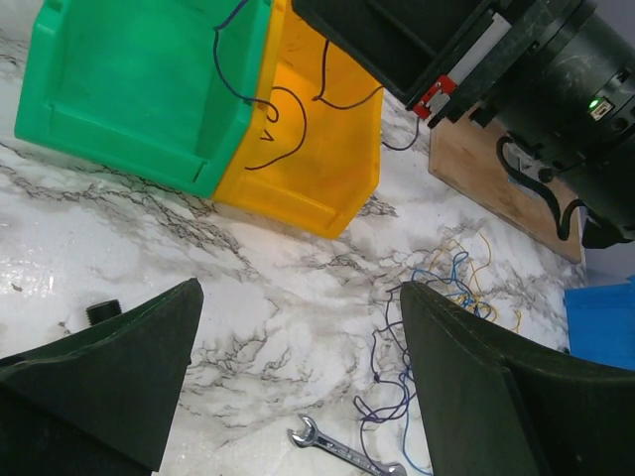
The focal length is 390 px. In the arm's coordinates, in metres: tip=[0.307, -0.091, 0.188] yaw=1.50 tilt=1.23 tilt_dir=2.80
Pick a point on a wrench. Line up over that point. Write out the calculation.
Wrench: at (305, 438)
Spot straight below the gripper: (168, 318)
Error right in the image ≈ 0.121 m
Error up in the image ≈ -0.096 m
Image right, in the arm's axes = (cos(yaw), sin(yaw)) = (cos(1.50), sin(1.50)) = (0.071, 0.997)
Image up, in the arm's axes = (-sin(yaw), cos(yaw)) = (-0.997, 0.071)
Move = error right × image right + error up × image up = 0.121 × (0.071, 0.997) + (-0.096) × (-0.997, 0.071) = (0.104, 0.114) m
Goal = tip + move = (0.307, -0.091) + (0.104, 0.114) = (0.411, 0.023) m
Length of the move = √(0.104² + 0.114²) = 0.154 m
Already lined up (within 0.02 m)? 0.154 ≥ 0.02, so no
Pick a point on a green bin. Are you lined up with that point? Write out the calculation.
Green bin: at (124, 93)
Spot straight below the gripper: (168, 318)
Error right in the image ≈ -0.051 m
Error up in the image ≈ 0.163 m
Image right, in the arm's axes = (cos(yaw), sin(yaw)) = (cos(1.50), sin(1.50)) = (0.071, 0.997)
Image up, in the arm's axes = (-sin(yaw), cos(yaw)) = (-0.997, 0.071)
Move = error right × image right + error up × image up = -0.051 × (0.071, 0.997) + 0.163 × (-0.997, 0.071) = (-0.166, -0.039) m
Goal = tip + move = (0.307, -0.091) + (-0.166, -0.039) = (0.141, -0.130) m
Length of the move = √((-0.166)² + (-0.039)²) = 0.171 m
Lined up (within 0.02 m)? 0.171 ≥ 0.02, so no
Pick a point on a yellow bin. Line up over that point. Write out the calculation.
Yellow bin: at (314, 188)
Spot straight below the gripper: (168, 318)
Error right in the image ≈ 0.124 m
Error up in the image ≈ 0.129 m
Image right, in the arm's axes = (cos(yaw), sin(yaw)) = (cos(1.50), sin(1.50)) = (0.071, 0.997)
Image up, in the arm's axes = (-sin(yaw), cos(yaw)) = (-0.997, 0.071)
Move = error right × image right + error up × image up = 0.124 × (0.071, 0.997) + 0.129 × (-0.997, 0.071) = (-0.120, 0.133) m
Goal = tip + move = (0.307, -0.091) + (-0.120, 0.133) = (0.187, 0.042) m
Length of the move = √((-0.120)² + 0.133²) = 0.179 m
Already lined up (within 0.02 m)? 0.179 ≥ 0.02, so no
